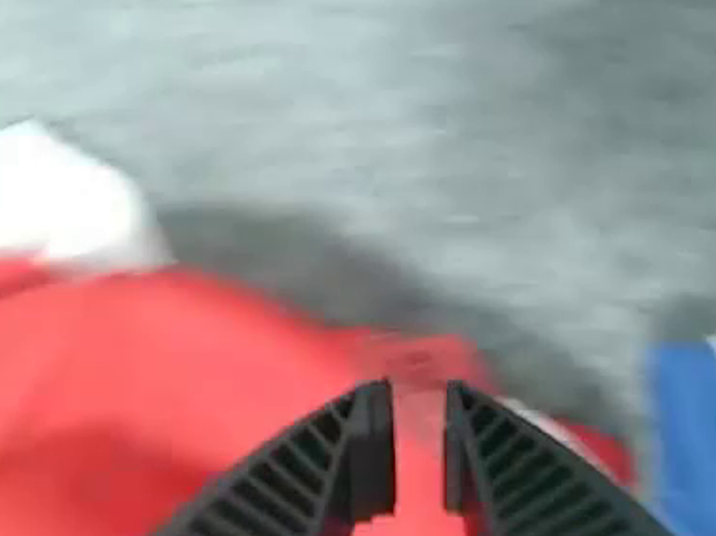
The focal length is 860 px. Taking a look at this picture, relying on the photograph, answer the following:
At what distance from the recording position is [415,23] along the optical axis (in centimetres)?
20.5

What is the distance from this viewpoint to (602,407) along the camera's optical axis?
0.667ft

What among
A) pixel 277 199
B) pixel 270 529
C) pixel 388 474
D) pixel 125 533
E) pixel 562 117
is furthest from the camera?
pixel 277 199

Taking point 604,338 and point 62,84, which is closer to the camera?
point 604,338

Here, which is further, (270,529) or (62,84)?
(62,84)

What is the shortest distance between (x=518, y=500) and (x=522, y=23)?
0.131 m

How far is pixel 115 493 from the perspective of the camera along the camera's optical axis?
0.596 feet

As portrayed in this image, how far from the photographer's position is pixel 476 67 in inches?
7.98

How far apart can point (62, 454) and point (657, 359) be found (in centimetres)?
13.0

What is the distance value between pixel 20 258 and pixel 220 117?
0.061 metres

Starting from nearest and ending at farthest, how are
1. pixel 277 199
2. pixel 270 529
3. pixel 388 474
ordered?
pixel 270 529 < pixel 388 474 < pixel 277 199

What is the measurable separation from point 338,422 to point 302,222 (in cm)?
10.2

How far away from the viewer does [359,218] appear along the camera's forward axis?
214 mm

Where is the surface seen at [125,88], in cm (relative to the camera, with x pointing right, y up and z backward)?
(-5.9, 4.6, -22.7)

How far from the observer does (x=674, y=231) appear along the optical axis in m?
0.195

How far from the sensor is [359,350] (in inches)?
7.52

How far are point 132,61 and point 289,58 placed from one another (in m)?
0.042

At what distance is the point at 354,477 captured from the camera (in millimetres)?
120

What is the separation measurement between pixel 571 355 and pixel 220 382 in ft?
0.270

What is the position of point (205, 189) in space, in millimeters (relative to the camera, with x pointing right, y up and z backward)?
(-39, 20, -224)

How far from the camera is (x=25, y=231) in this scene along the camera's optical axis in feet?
0.759

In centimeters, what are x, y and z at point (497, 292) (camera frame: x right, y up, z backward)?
(3.4, -0.6, -20.7)
